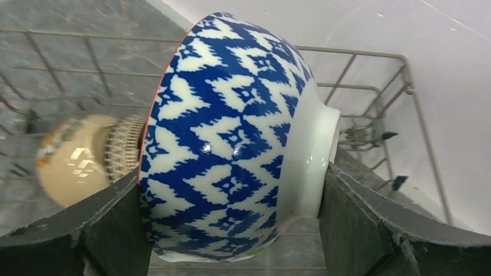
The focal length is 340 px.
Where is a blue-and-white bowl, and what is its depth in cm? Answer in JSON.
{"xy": [239, 139], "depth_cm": 10.6}
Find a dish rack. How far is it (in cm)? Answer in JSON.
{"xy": [15, 104], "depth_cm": 50.0}
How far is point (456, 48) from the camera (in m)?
0.35
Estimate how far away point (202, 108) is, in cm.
10.6
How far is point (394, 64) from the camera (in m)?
0.41
